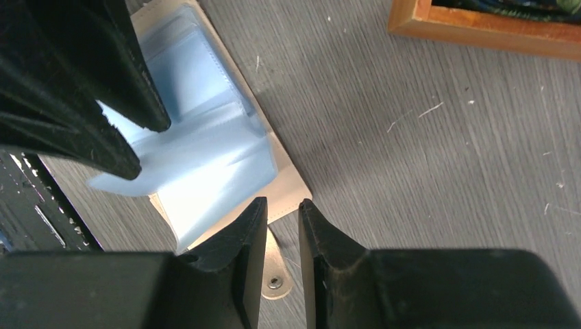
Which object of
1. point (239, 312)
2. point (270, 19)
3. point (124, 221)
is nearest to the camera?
point (239, 312)

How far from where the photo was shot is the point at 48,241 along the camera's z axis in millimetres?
235

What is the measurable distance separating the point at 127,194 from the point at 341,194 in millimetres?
155

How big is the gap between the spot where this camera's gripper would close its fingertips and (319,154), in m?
0.063

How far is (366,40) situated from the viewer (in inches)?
6.98

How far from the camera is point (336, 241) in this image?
0.088 metres

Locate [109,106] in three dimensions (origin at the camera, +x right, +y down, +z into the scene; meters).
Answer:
(-0.096, -0.033, 0.160)

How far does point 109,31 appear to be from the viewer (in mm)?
125

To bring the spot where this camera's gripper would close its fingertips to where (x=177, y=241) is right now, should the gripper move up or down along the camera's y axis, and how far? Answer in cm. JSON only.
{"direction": "down", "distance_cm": 3.5}

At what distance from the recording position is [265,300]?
0.240 meters

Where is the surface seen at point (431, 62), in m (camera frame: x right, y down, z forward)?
(0.088, -0.065, 0.179)

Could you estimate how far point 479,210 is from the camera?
205 millimetres

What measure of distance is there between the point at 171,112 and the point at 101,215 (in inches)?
4.27

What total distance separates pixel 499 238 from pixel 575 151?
0.073m

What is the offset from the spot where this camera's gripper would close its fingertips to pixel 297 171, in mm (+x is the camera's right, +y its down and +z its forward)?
(10, -16, 52)

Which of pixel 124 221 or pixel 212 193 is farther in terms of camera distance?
pixel 124 221

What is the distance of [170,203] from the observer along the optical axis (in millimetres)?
209

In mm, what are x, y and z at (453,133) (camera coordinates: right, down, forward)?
(108, -22, 191)

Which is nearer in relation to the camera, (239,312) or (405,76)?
(239,312)

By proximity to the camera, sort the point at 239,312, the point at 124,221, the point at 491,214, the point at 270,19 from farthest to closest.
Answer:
the point at 124,221
the point at 491,214
the point at 270,19
the point at 239,312

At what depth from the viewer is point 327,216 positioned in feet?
0.702

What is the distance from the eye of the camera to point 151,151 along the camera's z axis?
178mm

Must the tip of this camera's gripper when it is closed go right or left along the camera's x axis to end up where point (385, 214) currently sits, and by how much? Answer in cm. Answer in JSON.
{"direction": "right", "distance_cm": 7.3}

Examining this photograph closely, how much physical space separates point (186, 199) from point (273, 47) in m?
0.114

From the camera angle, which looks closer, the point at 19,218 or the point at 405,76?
the point at 405,76

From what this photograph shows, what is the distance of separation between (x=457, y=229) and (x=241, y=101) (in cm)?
17.5

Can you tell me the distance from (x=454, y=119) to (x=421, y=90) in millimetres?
30
